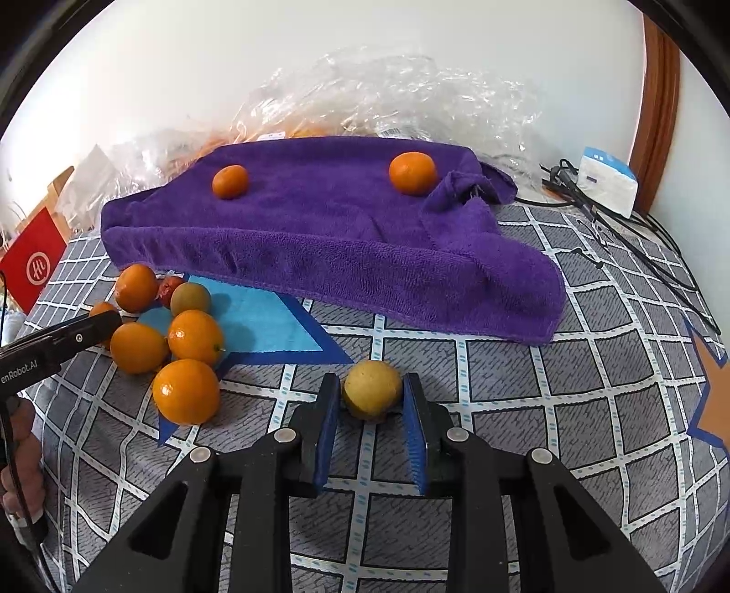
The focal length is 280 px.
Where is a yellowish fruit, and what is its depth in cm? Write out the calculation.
Location: (373, 386)
Edges: (349, 409), (391, 367)
Size in the image = √((391 − 349)² + (409 − 367)²) = 59 px
Actual size ≈ 2.4 cm
Distance from the camera = focal length × actual size ÷ size in the image = 280 × 2.4 ÷ 59 = 11.4 cm
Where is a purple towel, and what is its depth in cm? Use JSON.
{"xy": [323, 227], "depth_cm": 20.0}
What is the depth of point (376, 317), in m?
0.151
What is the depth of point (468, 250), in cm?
12.5
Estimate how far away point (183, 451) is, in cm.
10.0
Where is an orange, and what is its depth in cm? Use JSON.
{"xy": [411, 171], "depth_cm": 21.2}
